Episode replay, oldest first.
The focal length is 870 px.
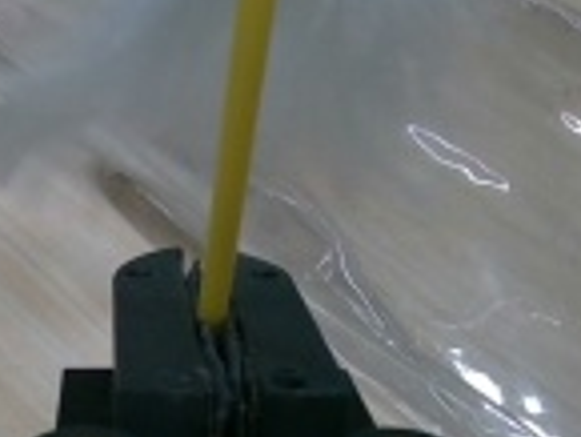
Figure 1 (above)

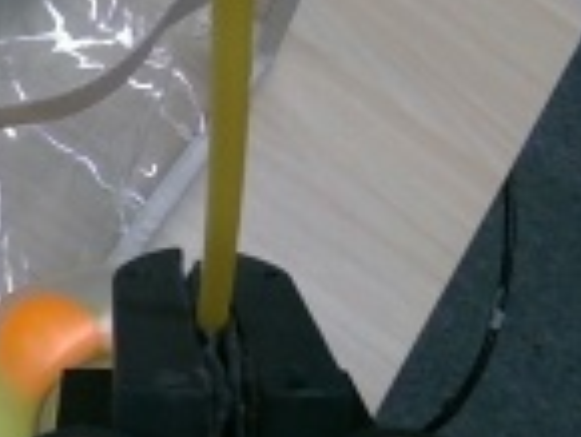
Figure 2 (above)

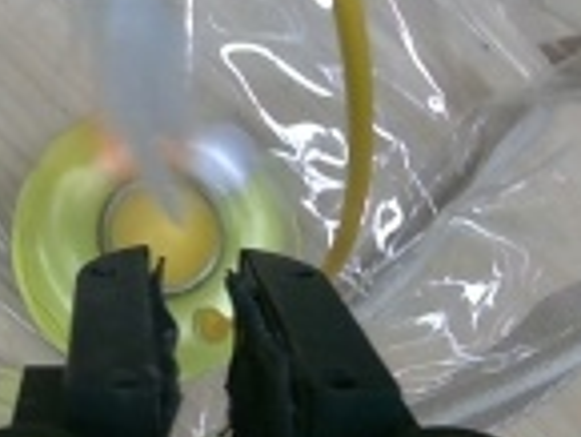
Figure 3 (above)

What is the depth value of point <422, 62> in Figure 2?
About 44.7 cm

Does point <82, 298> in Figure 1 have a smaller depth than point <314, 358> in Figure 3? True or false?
False

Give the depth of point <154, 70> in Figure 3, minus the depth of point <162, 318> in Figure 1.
21.1 cm

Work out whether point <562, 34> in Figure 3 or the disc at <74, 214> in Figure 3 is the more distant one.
Point <562, 34> in Figure 3

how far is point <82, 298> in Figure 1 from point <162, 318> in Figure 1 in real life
About 19.2 cm

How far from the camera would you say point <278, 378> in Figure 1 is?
About 8.1 cm

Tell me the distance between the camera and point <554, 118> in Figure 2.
About 123.1 cm

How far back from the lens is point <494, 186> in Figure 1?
About 33.6 cm

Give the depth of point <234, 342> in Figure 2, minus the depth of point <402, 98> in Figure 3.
-24.1 cm

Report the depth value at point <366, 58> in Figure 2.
About 43.8 cm

